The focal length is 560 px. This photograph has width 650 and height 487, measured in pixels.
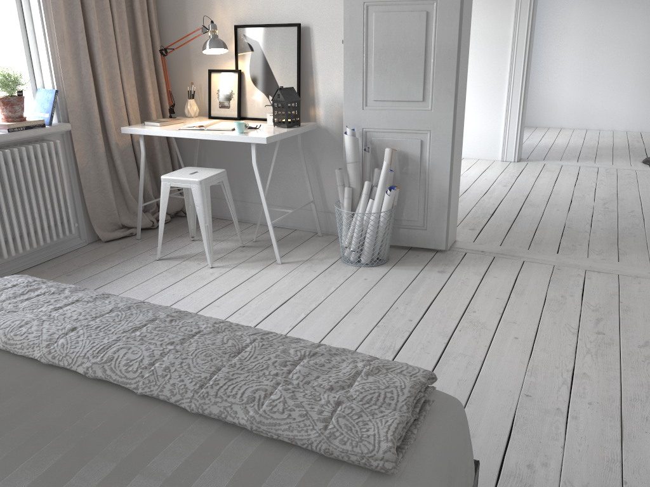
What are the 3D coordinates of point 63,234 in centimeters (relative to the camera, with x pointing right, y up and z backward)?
(-165, 5, -355)

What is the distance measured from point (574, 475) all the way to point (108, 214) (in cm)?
323

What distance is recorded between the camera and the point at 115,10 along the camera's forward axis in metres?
3.64

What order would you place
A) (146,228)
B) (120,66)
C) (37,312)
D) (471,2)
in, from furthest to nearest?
(146,228) > (120,66) > (471,2) > (37,312)

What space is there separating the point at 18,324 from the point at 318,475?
911 millimetres

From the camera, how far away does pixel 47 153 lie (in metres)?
3.33

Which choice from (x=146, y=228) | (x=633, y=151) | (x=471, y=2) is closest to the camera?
(x=471, y=2)

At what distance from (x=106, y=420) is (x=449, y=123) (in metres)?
2.68

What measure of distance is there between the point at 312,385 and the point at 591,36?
8.33 metres

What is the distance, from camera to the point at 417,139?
3.39m

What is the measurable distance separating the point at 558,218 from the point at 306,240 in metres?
1.93

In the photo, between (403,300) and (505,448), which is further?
(403,300)

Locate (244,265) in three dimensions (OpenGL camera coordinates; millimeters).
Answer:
(-489, -145, -3431)

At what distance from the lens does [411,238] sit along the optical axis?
11.8 ft

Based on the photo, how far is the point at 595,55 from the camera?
313 inches

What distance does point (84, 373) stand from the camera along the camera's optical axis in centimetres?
128

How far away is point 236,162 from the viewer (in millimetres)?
4132

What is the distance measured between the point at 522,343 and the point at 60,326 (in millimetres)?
1909

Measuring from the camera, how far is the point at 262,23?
12.1 feet

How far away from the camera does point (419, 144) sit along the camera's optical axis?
3400mm

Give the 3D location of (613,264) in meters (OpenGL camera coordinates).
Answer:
(1.72, -0.14, -3.35)

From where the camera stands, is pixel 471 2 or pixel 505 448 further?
pixel 471 2

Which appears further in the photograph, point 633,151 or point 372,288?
point 633,151
